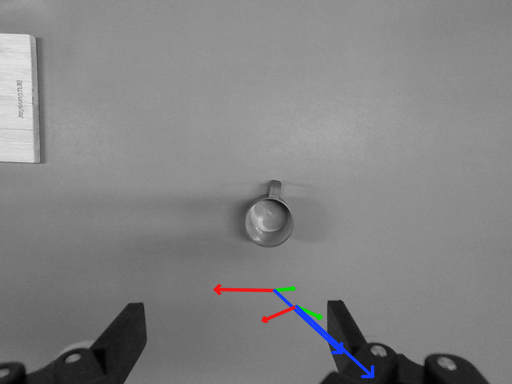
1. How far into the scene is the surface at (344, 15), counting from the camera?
The camera is 0.545 metres from the surface at (344, 15).
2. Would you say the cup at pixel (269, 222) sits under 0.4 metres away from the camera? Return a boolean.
false
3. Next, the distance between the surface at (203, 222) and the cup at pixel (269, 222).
Somewhere around 0.127 metres.
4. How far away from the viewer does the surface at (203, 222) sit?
Maybe 0.601 metres.
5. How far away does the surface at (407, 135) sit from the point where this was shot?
0.560 metres from the camera.
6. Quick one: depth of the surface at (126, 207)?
That's 0.607 metres.
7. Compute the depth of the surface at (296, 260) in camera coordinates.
Approximately 0.597 metres.
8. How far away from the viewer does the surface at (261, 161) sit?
It's about 0.581 metres away.
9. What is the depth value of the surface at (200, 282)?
About 0.614 metres.
